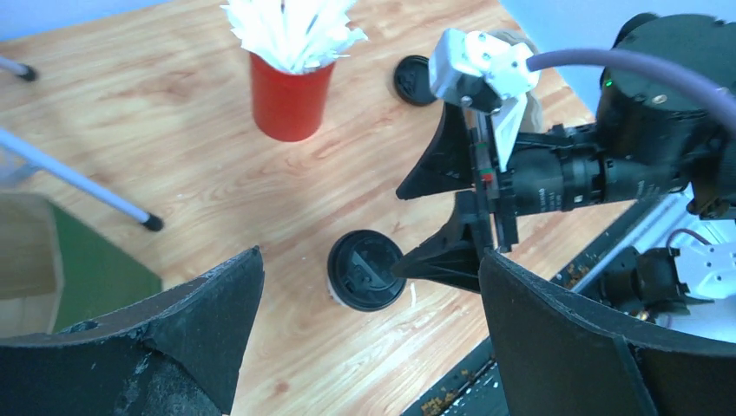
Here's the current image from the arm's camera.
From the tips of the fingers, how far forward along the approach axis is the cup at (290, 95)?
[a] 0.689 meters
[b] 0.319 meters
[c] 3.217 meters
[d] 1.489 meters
b

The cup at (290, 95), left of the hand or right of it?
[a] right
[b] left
b

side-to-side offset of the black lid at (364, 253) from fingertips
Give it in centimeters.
1.1 centimeters left.

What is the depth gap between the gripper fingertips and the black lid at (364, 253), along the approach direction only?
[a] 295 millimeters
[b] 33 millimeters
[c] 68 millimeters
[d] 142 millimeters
d

